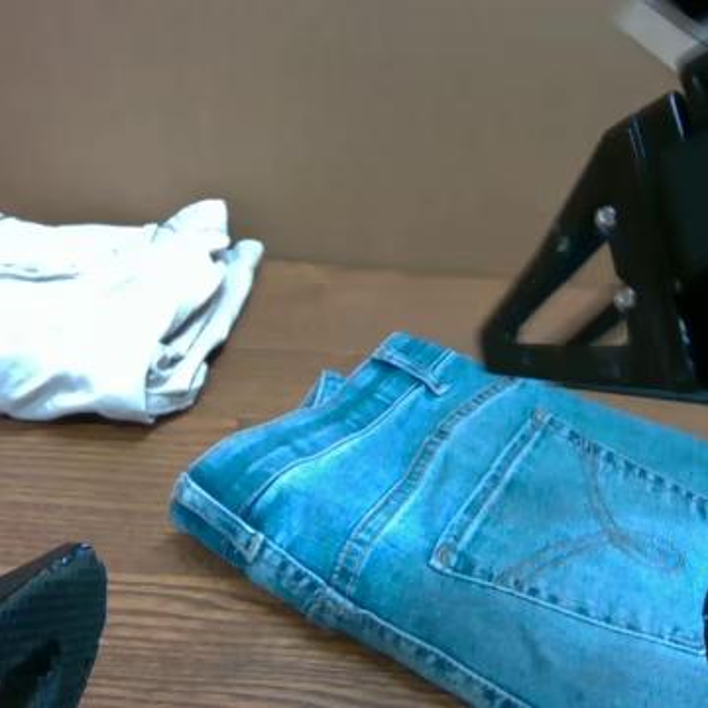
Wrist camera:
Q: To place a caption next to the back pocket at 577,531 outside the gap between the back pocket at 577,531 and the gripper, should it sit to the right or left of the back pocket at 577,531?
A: right
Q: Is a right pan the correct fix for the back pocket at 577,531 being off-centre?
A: yes
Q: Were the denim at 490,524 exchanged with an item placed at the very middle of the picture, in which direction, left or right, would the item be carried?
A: right
